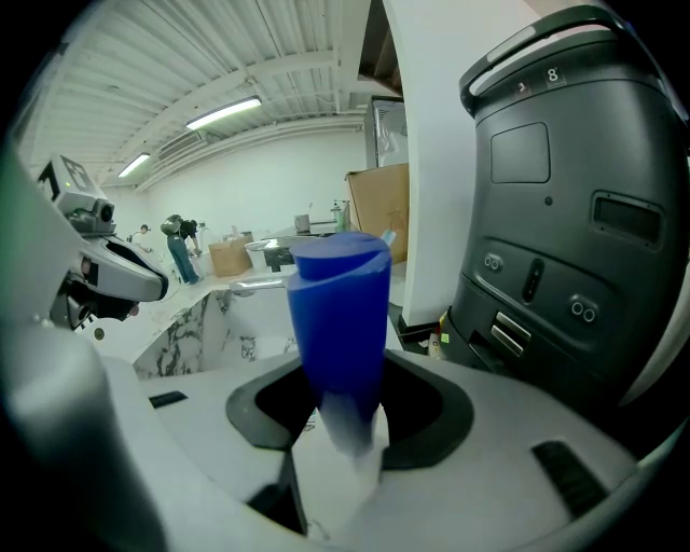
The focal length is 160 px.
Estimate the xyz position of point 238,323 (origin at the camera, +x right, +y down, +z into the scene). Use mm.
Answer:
(-318, 153, 404)

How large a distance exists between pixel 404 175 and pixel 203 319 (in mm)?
869

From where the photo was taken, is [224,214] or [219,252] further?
[224,214]

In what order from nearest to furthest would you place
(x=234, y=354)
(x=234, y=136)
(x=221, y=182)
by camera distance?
1. (x=234, y=354)
2. (x=234, y=136)
3. (x=221, y=182)

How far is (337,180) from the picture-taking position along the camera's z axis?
3009 millimetres

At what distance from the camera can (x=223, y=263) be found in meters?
2.618

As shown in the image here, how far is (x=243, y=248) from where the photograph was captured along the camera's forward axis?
288.6cm

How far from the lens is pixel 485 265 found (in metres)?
0.350

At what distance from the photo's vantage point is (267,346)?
0.395 metres

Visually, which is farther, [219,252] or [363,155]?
[363,155]

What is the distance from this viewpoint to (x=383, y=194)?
66.3cm

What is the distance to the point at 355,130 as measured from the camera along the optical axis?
105.31 inches

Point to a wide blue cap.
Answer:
[340, 325]

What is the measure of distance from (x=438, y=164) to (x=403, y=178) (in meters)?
0.170

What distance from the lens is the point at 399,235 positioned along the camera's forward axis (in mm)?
734

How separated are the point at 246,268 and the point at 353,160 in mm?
3061

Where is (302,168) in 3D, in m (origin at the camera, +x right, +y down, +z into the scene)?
(-0.932, -2.037, 2.865)

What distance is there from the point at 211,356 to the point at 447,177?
94.0 cm
